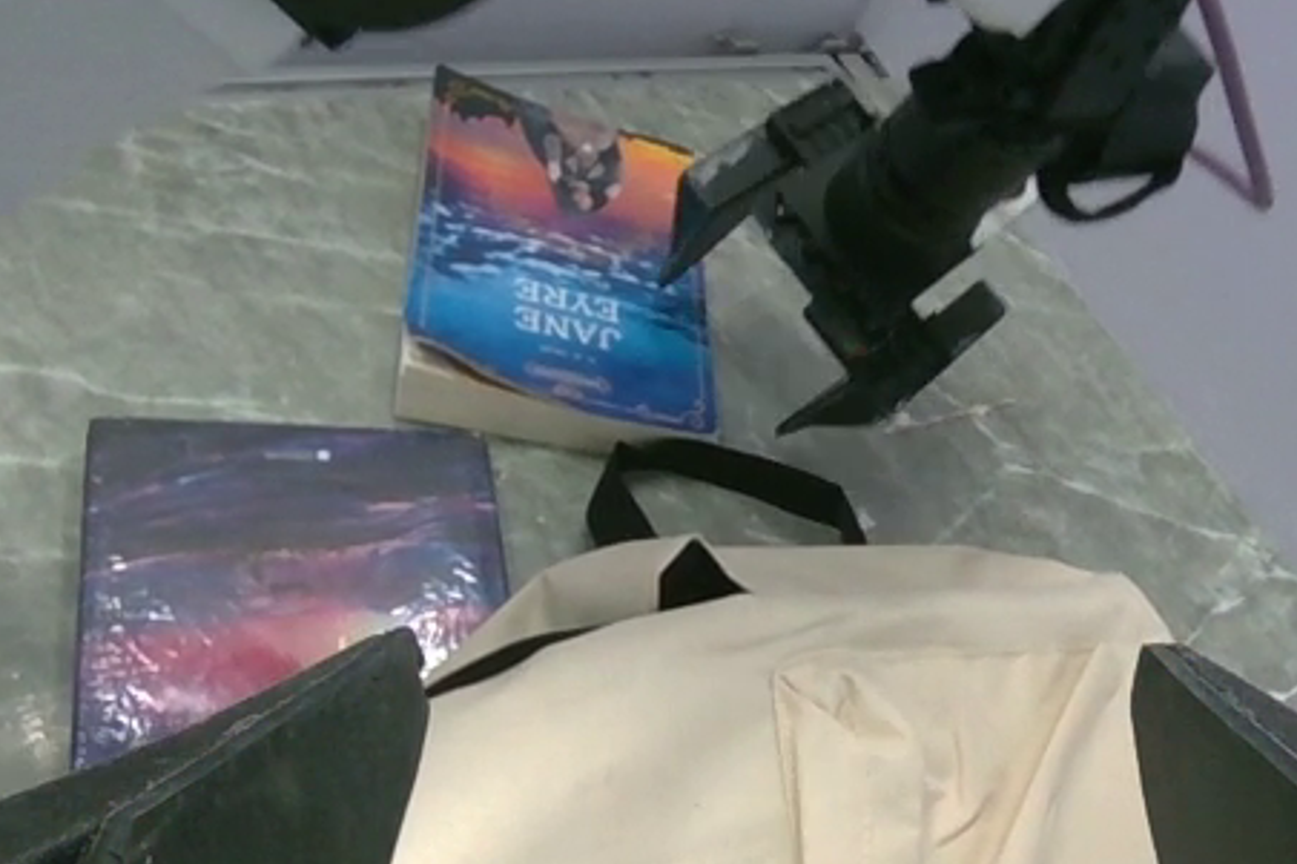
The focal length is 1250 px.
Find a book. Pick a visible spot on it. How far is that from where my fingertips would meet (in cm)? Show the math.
Where the fingertips would meet: at (772, 665), depth ≈ 14.9 cm
Book: at (558, 348), depth ≈ 57.4 cm
Ahead = object depth - fingertip depth = 57.4 - 14.9 = 42.5 cm
Right of the fingertips ≈ -11.5 cm
Down from the fingertips ≈ -9.2 cm
Total distance = √(ahead² + right² + down²) = √(42.5² + (-11.5)² + (-9.2)²) = 45.0 cm
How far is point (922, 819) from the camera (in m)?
0.433
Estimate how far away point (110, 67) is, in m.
0.276
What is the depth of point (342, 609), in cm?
46.5
